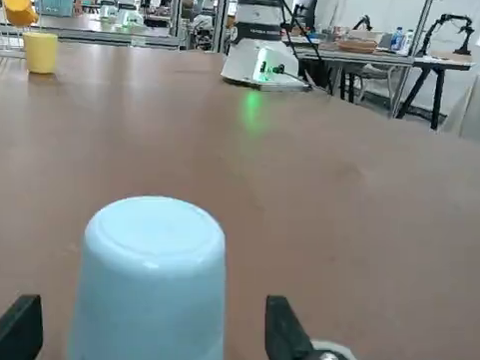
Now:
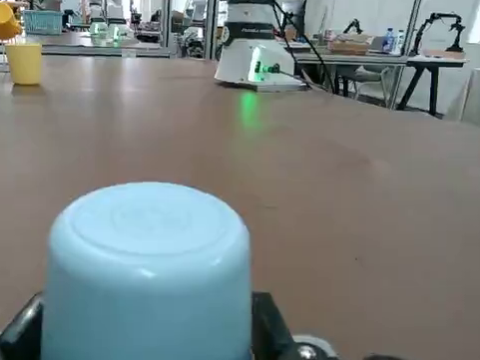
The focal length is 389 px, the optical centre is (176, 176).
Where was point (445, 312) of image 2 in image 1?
[395, 304]
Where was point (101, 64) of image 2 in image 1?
[111, 53]
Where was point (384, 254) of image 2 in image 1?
[355, 255]
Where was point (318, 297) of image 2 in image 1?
[294, 287]
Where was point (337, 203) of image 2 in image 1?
[321, 207]
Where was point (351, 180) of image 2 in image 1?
[337, 187]
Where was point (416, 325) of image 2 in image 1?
[370, 313]
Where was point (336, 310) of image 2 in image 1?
[307, 298]
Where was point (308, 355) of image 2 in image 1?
on the gripper
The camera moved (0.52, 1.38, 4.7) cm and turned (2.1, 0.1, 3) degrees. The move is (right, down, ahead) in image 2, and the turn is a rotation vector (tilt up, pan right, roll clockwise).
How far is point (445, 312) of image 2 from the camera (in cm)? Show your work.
Same point in image 1: (395, 304)
Lens distortion: small
Without the rotation = (395, 304) rotated by (-2.1, -0.1, -3) degrees = (404, 308)
Disparity in x = 404 - 445 = -41 px
Pixels from centre = 404 - 176 = 228 px
Depth = (focal length * move right - pixels from centre * move ahead) / disparity = (389 * 0.52 - 228 * 4.7) / (-41) = (202.28 - 1071.6) / (-41) = -869.32 / (-41) = 21.2 cm
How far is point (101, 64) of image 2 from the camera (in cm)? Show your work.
Same point in image 1: (111, 53)
Lens distortion: small
Without the rotation = (111, 53) rotated by (-2.1, -0.1, -3) degrees = (105, 72)
Disparity in y = 72 - 64 = 8 px, too small to triangulate
Depth ≈ 127.3 cm
